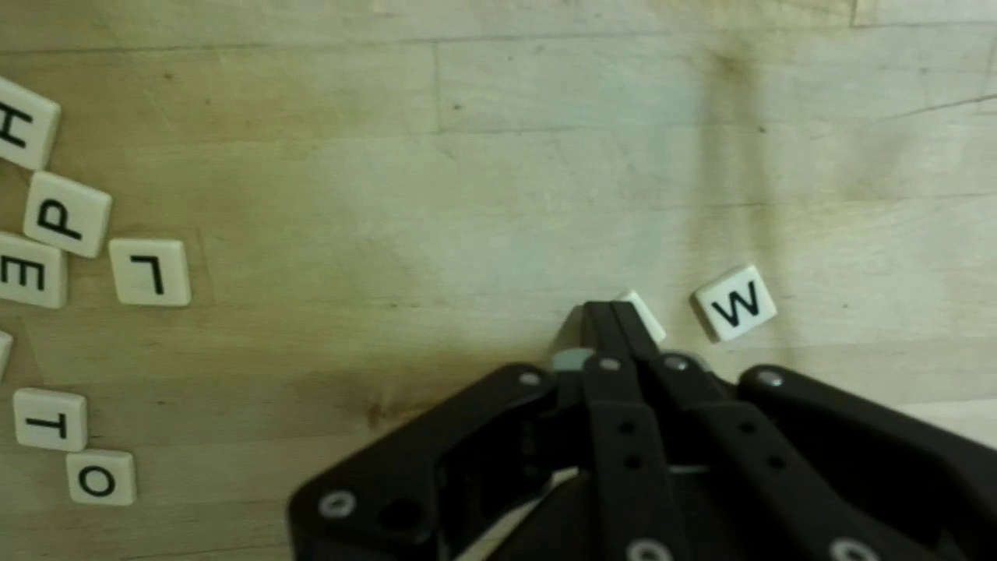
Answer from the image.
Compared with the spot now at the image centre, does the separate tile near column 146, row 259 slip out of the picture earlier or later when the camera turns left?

later

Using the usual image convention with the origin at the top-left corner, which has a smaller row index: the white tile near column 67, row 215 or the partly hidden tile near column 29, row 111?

the partly hidden tile

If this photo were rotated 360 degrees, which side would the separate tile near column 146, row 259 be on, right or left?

left

